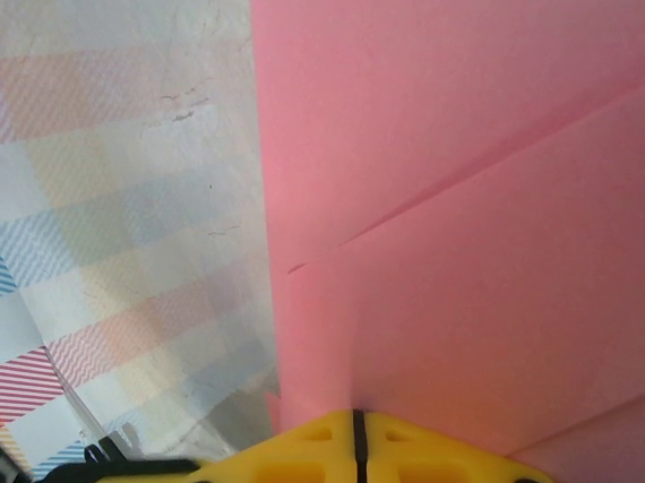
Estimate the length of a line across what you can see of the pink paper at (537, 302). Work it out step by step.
True span ≈ 3.3 cm
Opposite edges: (472, 178), (596, 414)
Apparent span = √((596 - 472)² + (414 - 178)²) = 267 px
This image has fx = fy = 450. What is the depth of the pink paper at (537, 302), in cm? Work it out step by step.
Distance = focal length × true span / apparent span = 450 × 3.3 / 267 = 5.6 cm
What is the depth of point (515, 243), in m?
0.053
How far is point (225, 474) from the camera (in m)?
0.064
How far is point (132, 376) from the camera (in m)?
0.250
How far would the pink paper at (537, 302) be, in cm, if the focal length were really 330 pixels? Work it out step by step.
Distance = focal length × true span / apparent span = 330 × 3.3 / 267 = 4.1 cm
